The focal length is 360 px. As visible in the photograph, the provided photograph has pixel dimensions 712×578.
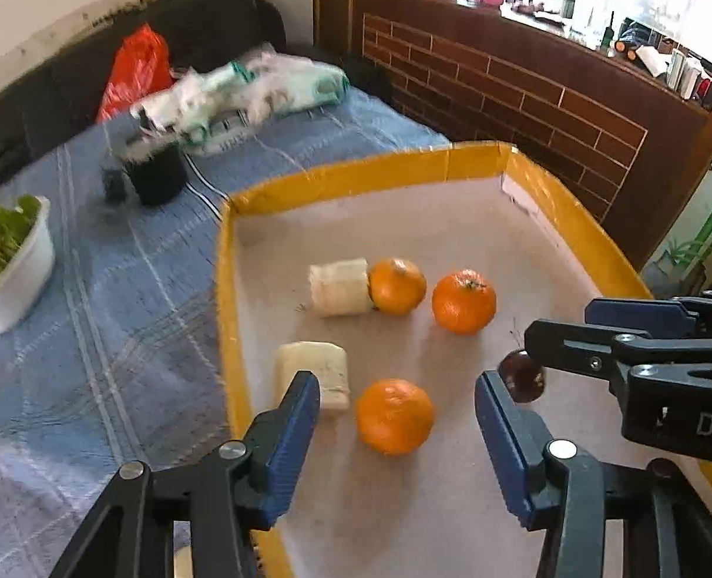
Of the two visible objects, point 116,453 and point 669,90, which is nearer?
point 116,453

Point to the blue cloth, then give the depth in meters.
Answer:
[106,301], 0.233 meters

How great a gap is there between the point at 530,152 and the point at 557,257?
66.6cm

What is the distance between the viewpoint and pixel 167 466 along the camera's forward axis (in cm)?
16.9

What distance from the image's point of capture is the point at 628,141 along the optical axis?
549mm

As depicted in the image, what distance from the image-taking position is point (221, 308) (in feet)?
0.584

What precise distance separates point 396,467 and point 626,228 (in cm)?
83.4

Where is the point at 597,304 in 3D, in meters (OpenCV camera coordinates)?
(0.118, 0.008, 0.150)

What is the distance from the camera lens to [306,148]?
1.069ft

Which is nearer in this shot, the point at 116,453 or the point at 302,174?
the point at 116,453

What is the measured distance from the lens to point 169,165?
28.6cm

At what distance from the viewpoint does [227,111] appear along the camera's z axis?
0.390 meters

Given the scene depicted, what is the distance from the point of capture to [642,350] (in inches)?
3.07

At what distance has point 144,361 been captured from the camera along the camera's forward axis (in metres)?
0.206

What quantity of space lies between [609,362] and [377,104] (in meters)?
0.403

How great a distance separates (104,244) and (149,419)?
0.174 meters

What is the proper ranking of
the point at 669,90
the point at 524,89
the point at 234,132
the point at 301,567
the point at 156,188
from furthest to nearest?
the point at 524,89
the point at 669,90
the point at 234,132
the point at 156,188
the point at 301,567

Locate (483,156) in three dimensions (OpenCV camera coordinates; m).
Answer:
(0.098, -0.105, 0.258)
